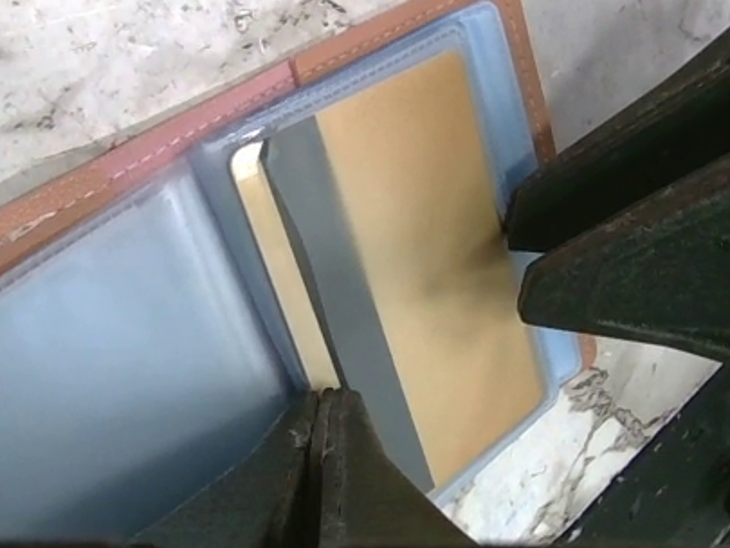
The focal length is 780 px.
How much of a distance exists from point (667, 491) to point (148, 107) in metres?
0.222

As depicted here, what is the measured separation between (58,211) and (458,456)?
0.102 metres

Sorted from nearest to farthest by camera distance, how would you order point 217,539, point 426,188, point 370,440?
point 217,539 → point 370,440 → point 426,188

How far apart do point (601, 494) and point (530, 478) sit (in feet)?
0.135

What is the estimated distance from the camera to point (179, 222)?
12.5 cm

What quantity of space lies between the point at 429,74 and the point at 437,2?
0.071 feet

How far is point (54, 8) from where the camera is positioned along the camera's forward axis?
11.7cm

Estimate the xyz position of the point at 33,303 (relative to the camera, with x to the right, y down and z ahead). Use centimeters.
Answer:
(-4.8, 0.4, 11.2)

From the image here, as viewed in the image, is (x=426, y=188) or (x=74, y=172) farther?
(x=426, y=188)

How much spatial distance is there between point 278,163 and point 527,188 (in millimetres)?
57

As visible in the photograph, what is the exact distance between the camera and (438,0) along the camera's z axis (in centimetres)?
16.5

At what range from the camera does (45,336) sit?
0.371 feet

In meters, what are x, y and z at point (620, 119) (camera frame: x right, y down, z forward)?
(0.052, -0.031, 0.160)

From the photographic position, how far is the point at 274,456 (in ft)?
0.344

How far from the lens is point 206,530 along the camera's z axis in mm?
79

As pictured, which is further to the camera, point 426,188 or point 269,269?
point 426,188

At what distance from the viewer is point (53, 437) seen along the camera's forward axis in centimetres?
11.4

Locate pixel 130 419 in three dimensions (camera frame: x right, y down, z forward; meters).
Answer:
(-0.037, 0.023, 0.122)

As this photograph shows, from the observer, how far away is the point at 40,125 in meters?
0.117

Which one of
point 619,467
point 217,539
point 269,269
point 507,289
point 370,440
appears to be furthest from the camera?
point 619,467

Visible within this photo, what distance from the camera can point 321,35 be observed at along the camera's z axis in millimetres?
148

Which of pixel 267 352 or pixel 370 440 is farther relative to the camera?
pixel 267 352

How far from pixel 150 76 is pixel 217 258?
31mm
